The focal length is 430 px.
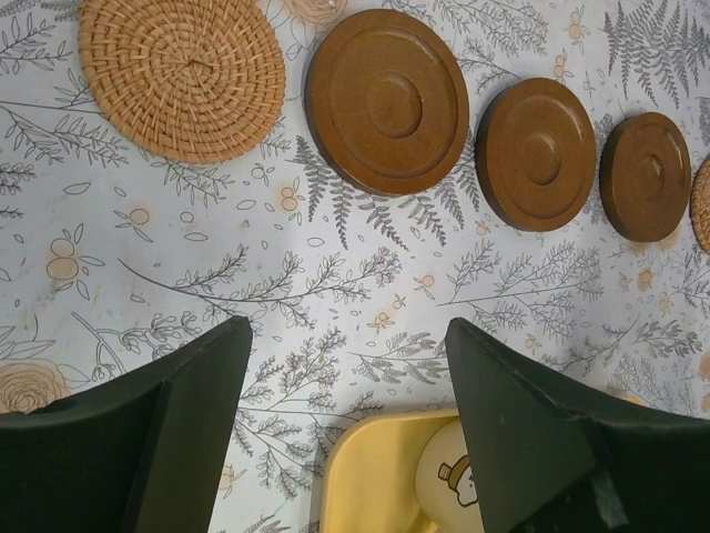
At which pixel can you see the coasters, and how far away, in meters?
(386, 102), 0.261 meters

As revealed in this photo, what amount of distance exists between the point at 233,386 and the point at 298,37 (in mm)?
202

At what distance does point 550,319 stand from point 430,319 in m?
0.113

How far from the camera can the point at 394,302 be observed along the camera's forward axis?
11.00 inches

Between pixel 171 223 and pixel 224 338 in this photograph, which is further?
pixel 171 223

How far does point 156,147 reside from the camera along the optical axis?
0.688ft

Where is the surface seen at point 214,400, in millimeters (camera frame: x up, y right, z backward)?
(-33, -37, -112)

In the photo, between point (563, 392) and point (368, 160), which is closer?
point (563, 392)

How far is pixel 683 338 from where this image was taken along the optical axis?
0.416m

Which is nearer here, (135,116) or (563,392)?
(563,392)

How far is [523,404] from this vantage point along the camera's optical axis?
0.084m

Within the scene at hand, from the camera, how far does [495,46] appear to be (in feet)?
0.984

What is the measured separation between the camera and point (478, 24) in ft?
0.961

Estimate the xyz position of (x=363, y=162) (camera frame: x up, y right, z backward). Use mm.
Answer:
(65, 3, -253)

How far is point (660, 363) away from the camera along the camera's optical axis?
0.403 metres

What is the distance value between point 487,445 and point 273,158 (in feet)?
0.622

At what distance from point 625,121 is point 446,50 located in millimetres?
186

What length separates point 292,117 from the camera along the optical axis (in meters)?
0.244
